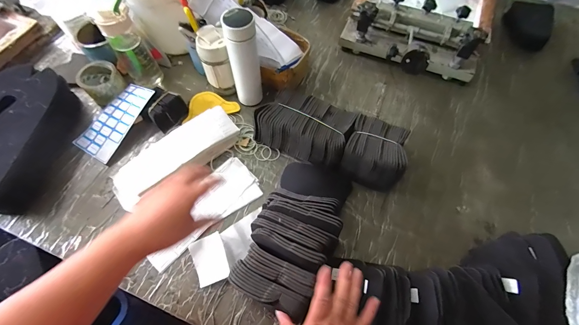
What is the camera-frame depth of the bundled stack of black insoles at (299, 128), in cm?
61.0
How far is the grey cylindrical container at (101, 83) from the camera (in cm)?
67.9
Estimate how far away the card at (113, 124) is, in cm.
64.6
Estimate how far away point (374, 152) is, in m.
0.534
